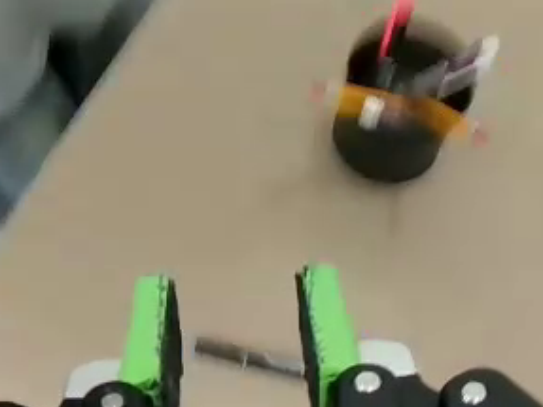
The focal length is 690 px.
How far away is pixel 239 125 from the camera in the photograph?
1.674 ft

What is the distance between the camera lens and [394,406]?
105mm

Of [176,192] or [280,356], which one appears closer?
[280,356]

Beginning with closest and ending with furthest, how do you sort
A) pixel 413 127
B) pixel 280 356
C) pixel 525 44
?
pixel 413 127, pixel 280 356, pixel 525 44

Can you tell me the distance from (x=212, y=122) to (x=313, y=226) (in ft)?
0.36

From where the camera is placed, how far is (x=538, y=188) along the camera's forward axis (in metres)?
0.50

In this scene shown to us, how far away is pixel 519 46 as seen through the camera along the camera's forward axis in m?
0.54

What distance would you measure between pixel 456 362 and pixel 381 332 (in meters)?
0.06

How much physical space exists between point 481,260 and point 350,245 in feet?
0.32

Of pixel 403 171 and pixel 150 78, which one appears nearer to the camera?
pixel 403 171

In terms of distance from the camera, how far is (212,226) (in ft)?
1.58

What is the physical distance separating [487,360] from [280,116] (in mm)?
234

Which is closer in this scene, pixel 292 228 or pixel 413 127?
pixel 413 127

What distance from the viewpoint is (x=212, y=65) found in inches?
20.73

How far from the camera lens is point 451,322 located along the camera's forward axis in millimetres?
464

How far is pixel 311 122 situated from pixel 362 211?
0.08 m

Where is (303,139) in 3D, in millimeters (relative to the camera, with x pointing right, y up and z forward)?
(24, 47, 507)

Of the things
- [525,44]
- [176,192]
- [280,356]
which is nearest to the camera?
[280,356]

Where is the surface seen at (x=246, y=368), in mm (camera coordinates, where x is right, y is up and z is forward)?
(-15, -110, 450)

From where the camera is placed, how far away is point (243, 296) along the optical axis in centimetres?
46.7

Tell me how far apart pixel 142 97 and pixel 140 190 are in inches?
3.00

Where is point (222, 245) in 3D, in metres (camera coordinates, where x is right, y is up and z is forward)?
(-0.034, -0.029, 0.478)

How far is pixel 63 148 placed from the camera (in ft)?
1.64
